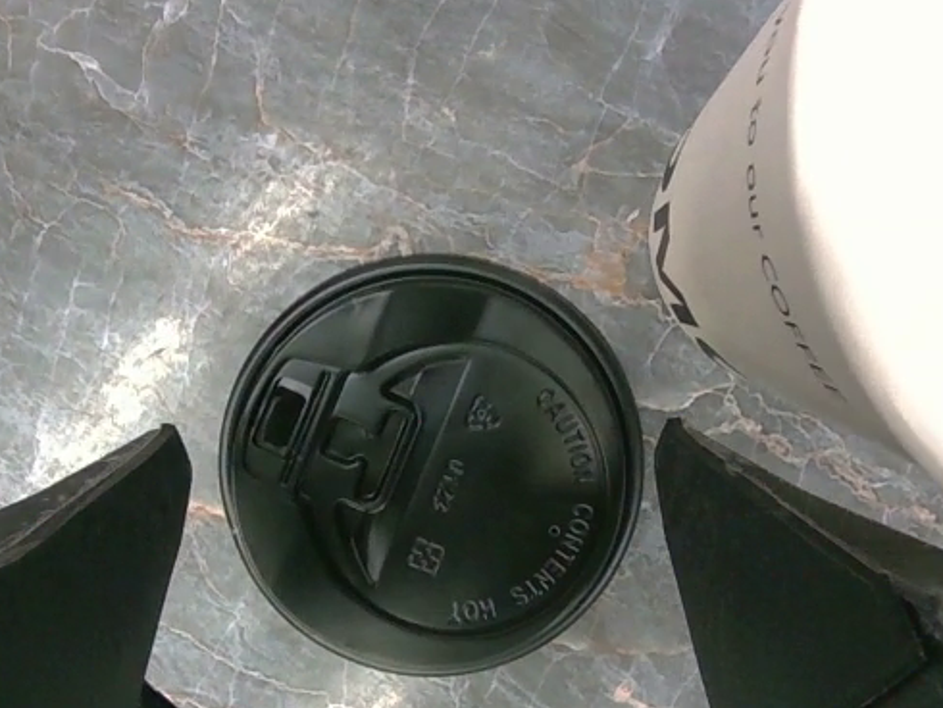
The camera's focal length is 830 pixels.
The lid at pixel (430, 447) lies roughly 1.4 cm from the fingertips.
